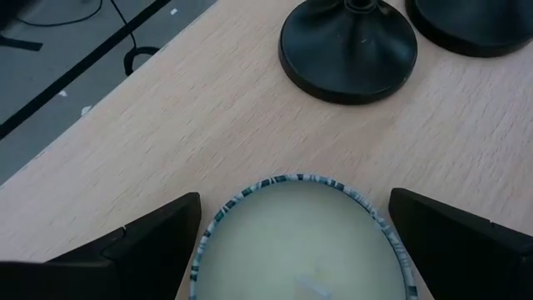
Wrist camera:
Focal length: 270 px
**Question:** At what distance from the camera does the patterned bowl located at x=301, y=242 appear? Roughly is fine.
**Answer:** 3 inches

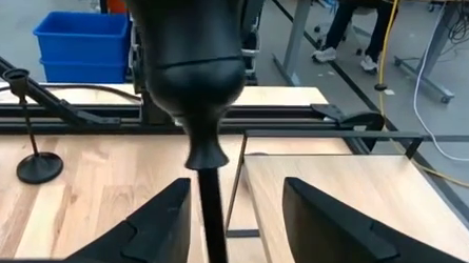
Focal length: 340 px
**Question:** At what distance from the camera does the thin stem located at x=211, y=236 appear? Roughly is fine.
**Answer:** 4 inches

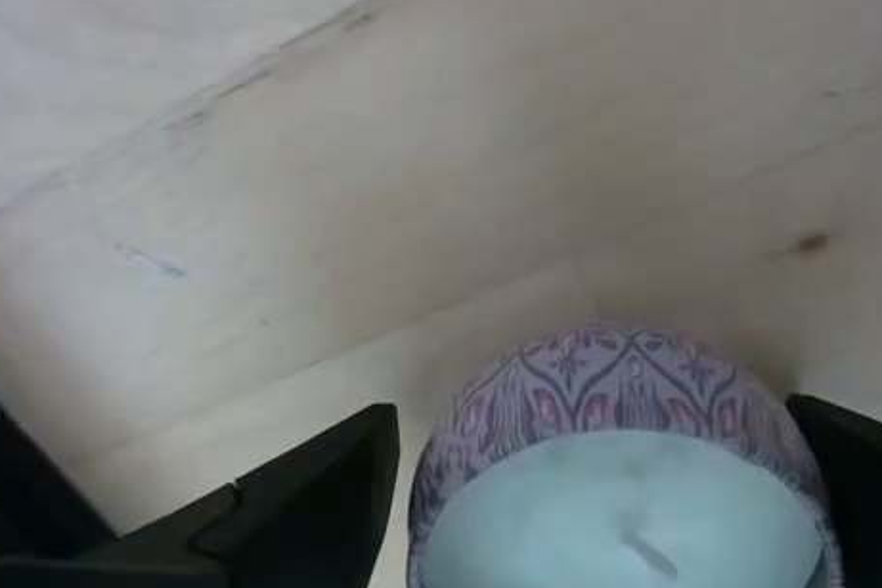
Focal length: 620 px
**Question:** At what distance from the camera does the patterned candle jar located at x=620, y=487 appear? Roughly is fine.
**Answer:** 3 inches

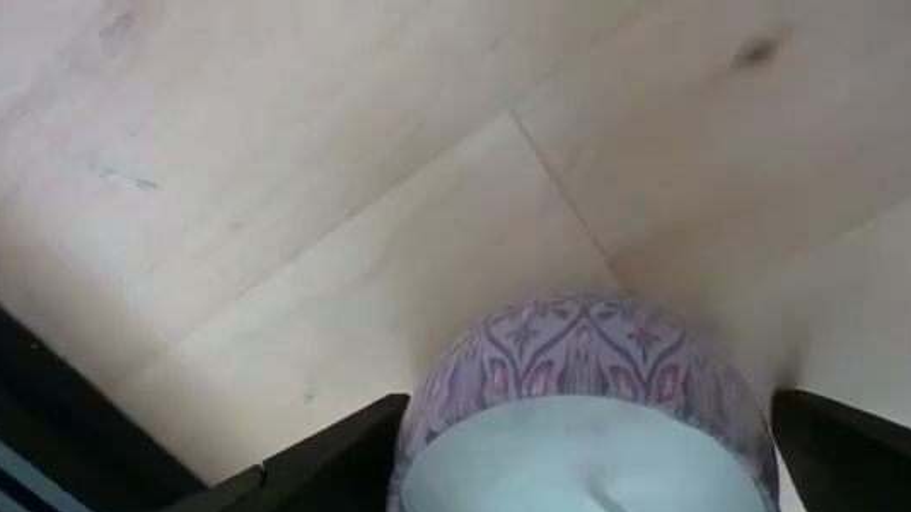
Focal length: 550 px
**Question:** At what distance from the camera does the patterned cup candle located at x=587, y=461 appear? Roughly is fine.
**Answer:** 3 inches

